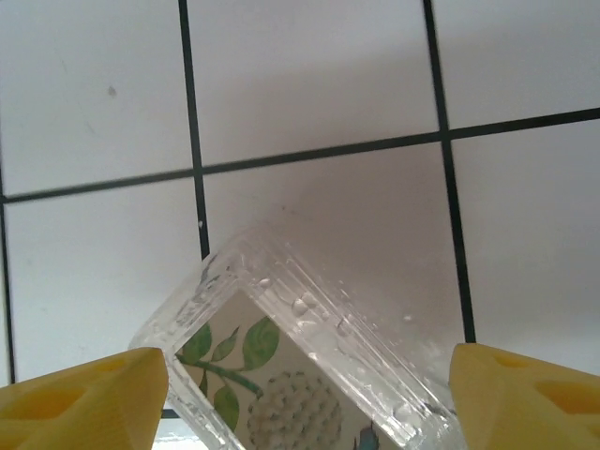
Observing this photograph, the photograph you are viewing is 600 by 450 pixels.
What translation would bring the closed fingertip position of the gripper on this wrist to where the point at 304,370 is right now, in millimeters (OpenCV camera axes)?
(0, 21, 52)

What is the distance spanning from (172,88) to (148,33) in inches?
1.12

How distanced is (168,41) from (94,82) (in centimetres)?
3.9

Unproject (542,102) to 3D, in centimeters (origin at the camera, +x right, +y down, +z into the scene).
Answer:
(8.8, -4.6, 13.3)

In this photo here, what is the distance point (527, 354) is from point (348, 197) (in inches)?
3.38

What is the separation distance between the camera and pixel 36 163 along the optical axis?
169mm

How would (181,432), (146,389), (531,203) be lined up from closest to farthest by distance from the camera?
(146,389)
(531,203)
(181,432)

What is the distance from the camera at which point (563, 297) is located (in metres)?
0.130

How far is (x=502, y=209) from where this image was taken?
0.134 meters

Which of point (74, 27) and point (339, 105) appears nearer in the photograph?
point (339, 105)

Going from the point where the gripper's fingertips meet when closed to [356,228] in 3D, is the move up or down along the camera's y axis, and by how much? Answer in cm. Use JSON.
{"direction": "up", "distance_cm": 3.5}

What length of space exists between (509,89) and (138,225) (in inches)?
6.17

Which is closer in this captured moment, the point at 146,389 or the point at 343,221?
the point at 146,389

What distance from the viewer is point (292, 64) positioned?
0.149 m

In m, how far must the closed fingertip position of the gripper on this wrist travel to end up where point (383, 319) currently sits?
0.056

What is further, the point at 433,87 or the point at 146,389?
the point at 433,87

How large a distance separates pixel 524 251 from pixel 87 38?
0.668ft

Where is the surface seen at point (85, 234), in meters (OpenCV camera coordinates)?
(-0.095, 0.003, 0.163)

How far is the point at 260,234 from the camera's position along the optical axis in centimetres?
14.9

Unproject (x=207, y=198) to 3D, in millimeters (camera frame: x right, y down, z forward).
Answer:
(-38, -13, 154)

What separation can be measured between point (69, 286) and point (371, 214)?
0.446ft

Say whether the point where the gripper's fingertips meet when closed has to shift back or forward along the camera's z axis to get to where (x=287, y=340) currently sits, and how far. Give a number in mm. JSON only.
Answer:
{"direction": "forward", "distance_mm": 53}

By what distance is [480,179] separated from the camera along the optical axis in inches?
5.34

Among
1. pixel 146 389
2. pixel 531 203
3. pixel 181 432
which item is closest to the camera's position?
pixel 146 389

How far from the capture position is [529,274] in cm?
13.2

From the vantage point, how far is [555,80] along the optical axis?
0.434 feet

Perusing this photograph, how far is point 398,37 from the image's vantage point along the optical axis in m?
0.142
